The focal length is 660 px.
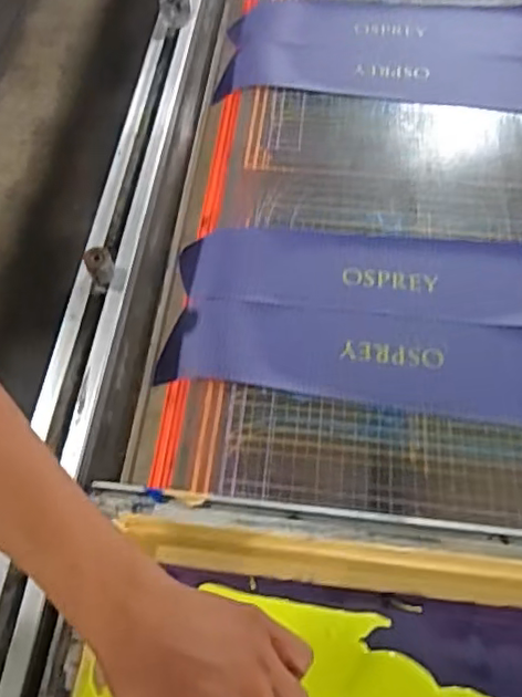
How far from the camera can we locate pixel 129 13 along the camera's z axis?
6.944ft

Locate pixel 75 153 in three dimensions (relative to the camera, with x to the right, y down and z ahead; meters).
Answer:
(-0.517, -0.547, 1.758)

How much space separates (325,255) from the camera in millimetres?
666

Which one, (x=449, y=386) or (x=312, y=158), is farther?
(x=312, y=158)

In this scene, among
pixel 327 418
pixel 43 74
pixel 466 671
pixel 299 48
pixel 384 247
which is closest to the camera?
pixel 466 671

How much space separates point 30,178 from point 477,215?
139.1cm

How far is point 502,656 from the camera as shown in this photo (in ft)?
1.63

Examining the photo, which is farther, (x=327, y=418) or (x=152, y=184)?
(x=152, y=184)

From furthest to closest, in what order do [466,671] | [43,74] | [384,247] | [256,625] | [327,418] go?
[43,74]
[384,247]
[327,418]
[466,671]
[256,625]

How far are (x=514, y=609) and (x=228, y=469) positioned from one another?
236 mm

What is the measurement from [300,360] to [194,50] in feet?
1.52

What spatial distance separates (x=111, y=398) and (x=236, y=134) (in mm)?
364

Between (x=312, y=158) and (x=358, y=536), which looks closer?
(x=358, y=536)

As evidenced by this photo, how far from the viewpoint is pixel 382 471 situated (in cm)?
56.5

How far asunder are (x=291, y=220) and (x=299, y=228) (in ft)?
0.04

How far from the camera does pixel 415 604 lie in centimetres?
51.3

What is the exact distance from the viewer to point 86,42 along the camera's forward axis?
6.836 ft

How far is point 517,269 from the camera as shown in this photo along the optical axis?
0.65m

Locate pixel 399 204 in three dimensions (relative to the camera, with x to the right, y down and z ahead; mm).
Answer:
(145, -154, 688)

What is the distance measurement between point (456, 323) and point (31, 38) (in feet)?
6.67

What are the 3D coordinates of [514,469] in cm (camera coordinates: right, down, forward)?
(20.8, 9.6, 56.7)

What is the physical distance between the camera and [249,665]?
1.205ft

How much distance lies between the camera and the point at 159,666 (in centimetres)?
35.4
